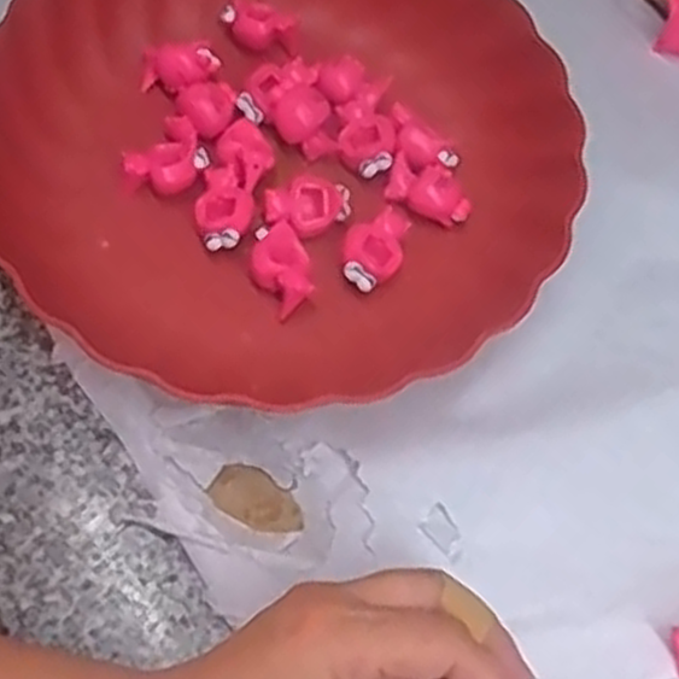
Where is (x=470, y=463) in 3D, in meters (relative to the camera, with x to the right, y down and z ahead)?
(0.050, 0.047, 0.374)

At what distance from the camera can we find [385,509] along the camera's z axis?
0.365 meters

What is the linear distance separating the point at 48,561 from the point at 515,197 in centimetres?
23.8

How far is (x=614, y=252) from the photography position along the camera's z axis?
16.54 inches

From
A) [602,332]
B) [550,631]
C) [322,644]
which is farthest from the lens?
[602,332]

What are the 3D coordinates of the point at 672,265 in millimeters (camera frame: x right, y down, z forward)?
(141, -32, 422)

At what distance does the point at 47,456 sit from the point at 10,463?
0.57 inches

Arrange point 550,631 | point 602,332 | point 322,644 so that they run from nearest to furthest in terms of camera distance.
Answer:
point 322,644 → point 550,631 → point 602,332

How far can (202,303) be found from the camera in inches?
15.71

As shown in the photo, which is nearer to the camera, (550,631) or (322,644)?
(322,644)

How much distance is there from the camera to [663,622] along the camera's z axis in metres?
0.362

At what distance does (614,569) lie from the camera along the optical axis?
36.8 centimetres

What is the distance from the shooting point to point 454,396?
1.264 ft

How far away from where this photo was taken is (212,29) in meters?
0.453

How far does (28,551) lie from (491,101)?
27.3cm

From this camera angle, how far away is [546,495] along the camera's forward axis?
0.375m

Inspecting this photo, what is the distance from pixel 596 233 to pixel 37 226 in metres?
0.235

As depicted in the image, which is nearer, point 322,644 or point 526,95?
point 322,644

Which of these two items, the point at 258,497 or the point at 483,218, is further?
the point at 483,218

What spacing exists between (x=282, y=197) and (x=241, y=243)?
2.6 centimetres

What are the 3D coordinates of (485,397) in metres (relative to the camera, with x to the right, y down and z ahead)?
(0.057, 0.023, 0.387)

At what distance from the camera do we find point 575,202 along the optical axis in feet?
1.252

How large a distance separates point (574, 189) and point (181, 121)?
16.7 cm
